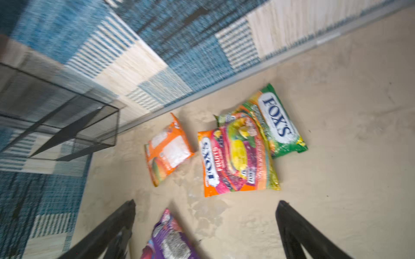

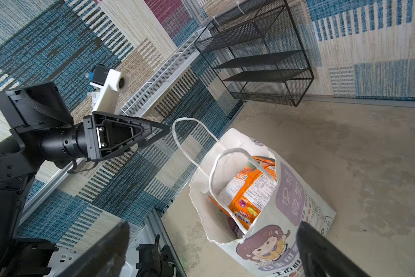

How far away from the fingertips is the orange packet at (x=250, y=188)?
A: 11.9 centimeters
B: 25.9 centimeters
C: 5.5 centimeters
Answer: B
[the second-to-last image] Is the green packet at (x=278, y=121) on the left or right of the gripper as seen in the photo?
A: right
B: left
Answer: A
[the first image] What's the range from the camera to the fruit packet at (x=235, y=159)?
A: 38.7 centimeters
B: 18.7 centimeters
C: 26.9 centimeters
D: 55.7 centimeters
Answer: C
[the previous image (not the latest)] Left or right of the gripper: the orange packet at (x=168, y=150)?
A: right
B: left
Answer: B
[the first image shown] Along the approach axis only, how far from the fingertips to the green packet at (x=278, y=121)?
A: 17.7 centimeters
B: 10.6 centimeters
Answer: A
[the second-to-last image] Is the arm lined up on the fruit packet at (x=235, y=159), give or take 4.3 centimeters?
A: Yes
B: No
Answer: B
